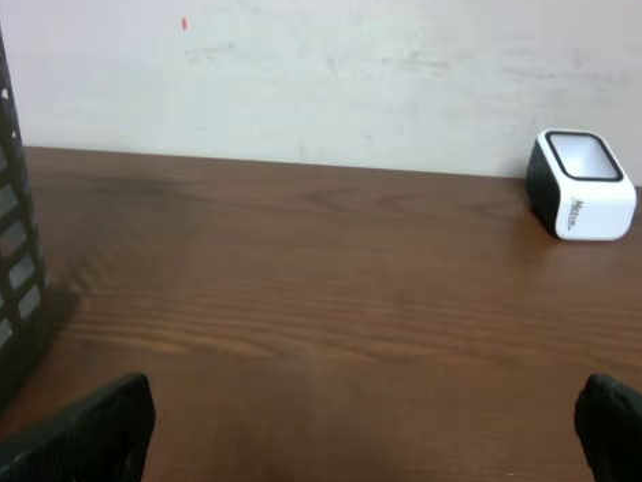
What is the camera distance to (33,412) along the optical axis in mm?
284

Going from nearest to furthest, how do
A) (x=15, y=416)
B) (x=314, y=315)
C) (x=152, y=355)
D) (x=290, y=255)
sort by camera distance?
(x=15, y=416) < (x=152, y=355) < (x=314, y=315) < (x=290, y=255)

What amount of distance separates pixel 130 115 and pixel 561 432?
22.60 inches

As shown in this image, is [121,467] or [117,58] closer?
[121,467]

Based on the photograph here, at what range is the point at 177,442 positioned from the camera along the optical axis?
26.7cm

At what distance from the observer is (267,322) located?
35.2 centimetres

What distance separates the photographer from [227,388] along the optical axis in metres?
0.300

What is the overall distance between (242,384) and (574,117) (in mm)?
522

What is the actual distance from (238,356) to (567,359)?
244 mm

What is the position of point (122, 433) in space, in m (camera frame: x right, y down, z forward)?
(-0.038, 0.037, 0.090)

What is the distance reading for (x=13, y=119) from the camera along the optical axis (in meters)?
0.268

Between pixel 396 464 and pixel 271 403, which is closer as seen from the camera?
pixel 396 464

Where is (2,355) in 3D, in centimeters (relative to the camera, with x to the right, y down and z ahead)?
(-18.6, 6.7, 27.8)

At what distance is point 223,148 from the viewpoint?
59.8 cm

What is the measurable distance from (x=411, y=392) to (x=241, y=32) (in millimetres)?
438

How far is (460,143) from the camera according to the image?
0.577 m

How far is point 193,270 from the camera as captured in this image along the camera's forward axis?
40.7 cm

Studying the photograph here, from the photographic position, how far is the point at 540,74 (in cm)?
52.3

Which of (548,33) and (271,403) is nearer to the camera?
(271,403)

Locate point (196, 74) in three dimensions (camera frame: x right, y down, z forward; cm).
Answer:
(-14.9, -20.1, 55.0)

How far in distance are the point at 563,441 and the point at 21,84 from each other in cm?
67.5

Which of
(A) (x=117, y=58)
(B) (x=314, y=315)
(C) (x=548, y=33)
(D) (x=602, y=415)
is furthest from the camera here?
(A) (x=117, y=58)

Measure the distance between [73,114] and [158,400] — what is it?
1.453 ft
